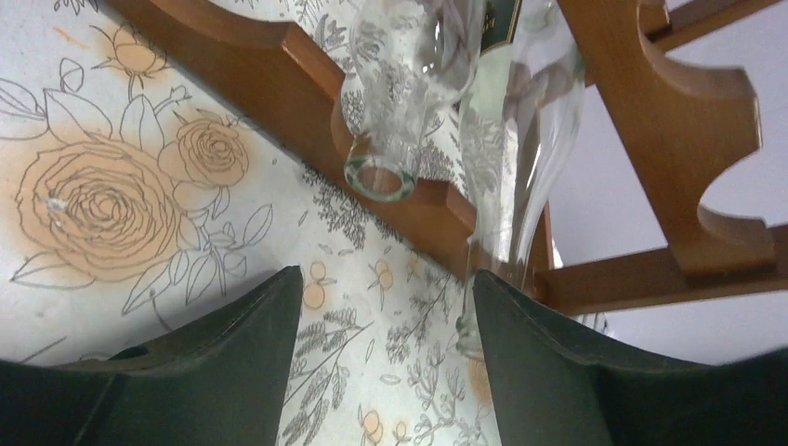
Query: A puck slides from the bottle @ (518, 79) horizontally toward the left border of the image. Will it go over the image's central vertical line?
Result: Yes
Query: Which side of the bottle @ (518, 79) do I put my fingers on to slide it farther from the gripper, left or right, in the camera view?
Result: Left
